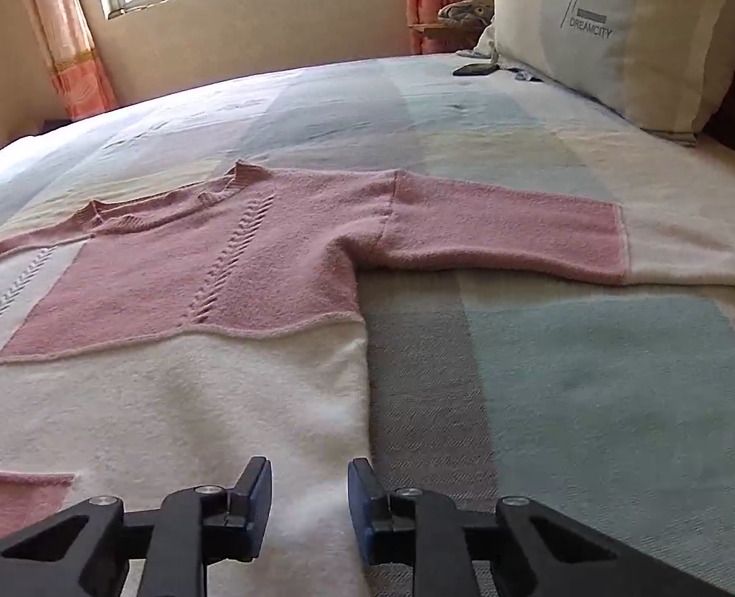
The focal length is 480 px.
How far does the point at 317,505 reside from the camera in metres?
0.17

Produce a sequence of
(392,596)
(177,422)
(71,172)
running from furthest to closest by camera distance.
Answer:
1. (71,172)
2. (177,422)
3. (392,596)

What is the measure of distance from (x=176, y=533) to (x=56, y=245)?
482 mm

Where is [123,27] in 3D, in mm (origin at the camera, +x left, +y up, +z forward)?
(1232, 1511, 2078)

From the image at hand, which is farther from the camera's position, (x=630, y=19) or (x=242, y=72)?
(x=242, y=72)

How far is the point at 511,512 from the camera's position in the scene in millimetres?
81

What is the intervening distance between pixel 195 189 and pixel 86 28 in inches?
94.31

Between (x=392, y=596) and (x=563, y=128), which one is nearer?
(x=392, y=596)

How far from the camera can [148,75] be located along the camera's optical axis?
7.330 ft

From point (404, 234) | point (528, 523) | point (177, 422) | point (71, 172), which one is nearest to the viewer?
point (528, 523)

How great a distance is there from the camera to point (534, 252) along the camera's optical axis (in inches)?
11.76

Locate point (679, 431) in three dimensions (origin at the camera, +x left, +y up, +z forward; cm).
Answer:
(-14.7, -5.6, 18.6)

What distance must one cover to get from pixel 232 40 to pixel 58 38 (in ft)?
3.12

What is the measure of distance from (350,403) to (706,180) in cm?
47.4

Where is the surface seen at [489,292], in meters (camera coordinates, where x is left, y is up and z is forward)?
(-0.073, 0.005, 0.286)

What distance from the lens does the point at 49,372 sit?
25.9 centimetres

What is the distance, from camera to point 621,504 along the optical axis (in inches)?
6.43

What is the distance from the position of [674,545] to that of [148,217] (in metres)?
0.48

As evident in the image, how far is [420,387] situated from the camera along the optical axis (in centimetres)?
22.8

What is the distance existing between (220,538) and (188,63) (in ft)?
8.68

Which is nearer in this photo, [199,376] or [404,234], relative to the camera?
[199,376]

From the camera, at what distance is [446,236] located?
0.33 metres

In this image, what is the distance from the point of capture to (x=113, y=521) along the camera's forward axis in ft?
0.23
